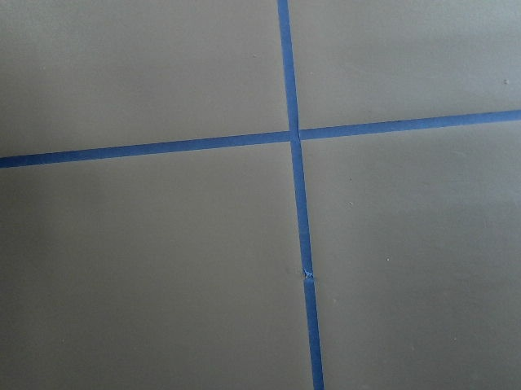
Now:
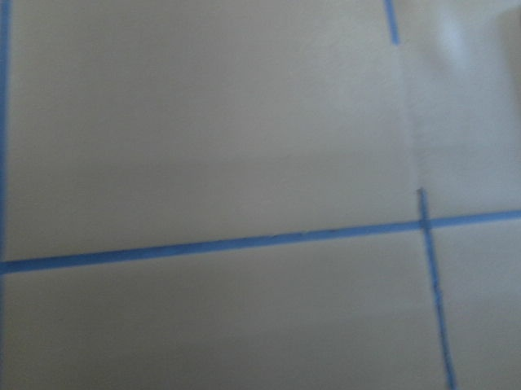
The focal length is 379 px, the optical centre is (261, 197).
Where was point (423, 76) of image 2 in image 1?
out of view
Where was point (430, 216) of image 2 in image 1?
out of view
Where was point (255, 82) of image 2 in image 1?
out of view
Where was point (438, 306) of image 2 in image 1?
out of view
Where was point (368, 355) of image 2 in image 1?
out of view
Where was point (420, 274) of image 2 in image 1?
out of view
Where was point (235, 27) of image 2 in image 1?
out of view
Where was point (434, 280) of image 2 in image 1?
out of view
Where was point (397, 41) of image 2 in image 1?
out of view
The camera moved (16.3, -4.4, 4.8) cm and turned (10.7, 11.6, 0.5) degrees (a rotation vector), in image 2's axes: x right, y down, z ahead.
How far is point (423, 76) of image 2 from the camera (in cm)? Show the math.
Match in image 1: out of view, so can't triangulate
Depth ≈ 43.7 cm
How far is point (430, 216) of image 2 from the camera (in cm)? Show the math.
Match in image 1: out of view, so can't triangulate
Depth ≈ 40.8 cm
